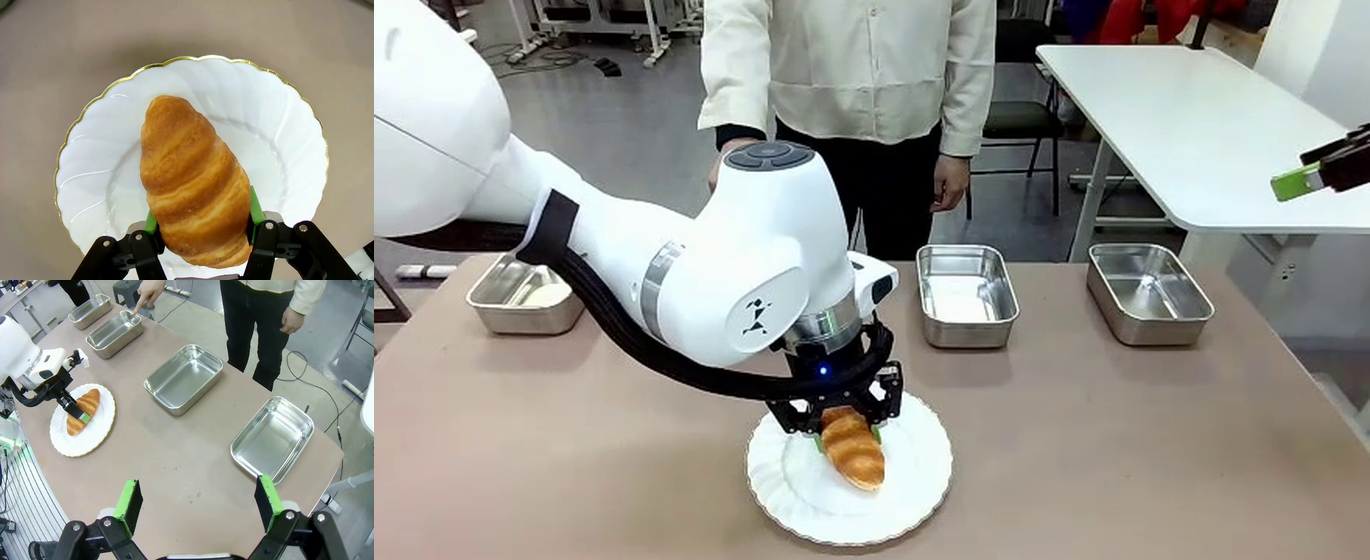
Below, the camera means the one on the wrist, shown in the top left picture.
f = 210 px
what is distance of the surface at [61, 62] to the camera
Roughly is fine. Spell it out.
twelve centimetres
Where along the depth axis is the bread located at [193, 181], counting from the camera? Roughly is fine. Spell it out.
ten centimetres
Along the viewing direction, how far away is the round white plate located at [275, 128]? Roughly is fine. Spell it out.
fourteen centimetres
